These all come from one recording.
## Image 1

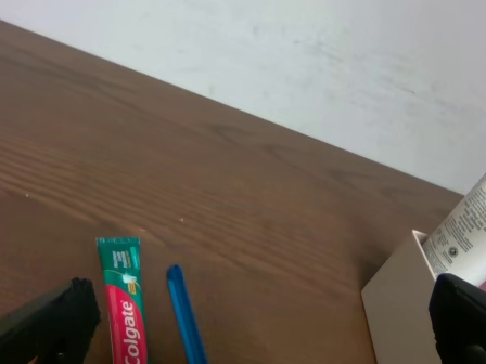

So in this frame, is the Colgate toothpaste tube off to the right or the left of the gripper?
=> Left
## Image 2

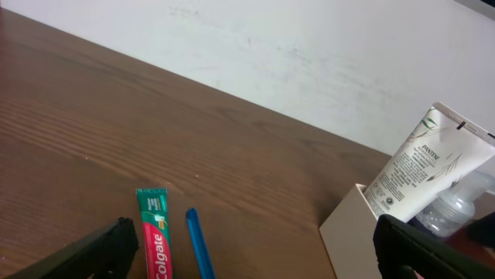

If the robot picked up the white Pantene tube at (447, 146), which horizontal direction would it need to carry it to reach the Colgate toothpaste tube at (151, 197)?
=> Left
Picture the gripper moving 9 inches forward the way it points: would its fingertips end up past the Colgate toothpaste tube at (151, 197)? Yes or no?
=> Yes
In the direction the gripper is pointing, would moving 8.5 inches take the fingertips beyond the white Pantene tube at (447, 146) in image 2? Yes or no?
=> Yes
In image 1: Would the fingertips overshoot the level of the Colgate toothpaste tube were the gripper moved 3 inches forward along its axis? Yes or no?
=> No
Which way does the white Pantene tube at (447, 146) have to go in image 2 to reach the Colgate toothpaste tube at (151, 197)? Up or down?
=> Down
